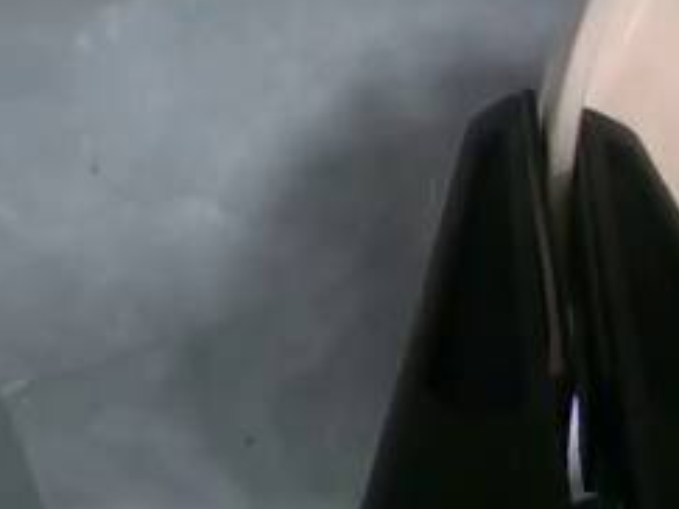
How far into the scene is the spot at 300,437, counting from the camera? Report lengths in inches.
29.2 in
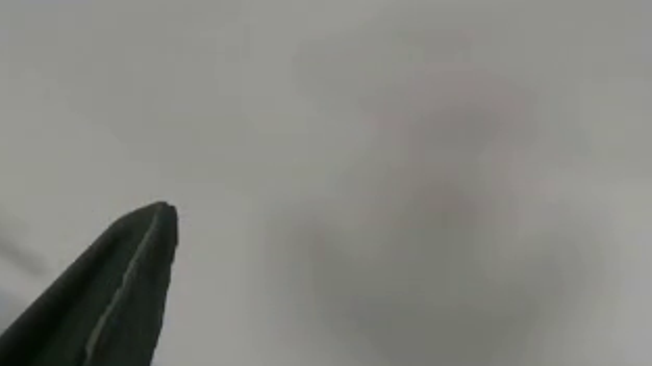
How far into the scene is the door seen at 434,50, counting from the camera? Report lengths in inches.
10.0 in
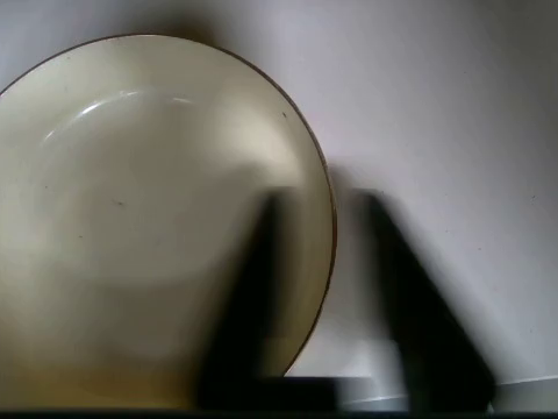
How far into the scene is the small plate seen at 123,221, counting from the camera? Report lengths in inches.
6.5 in
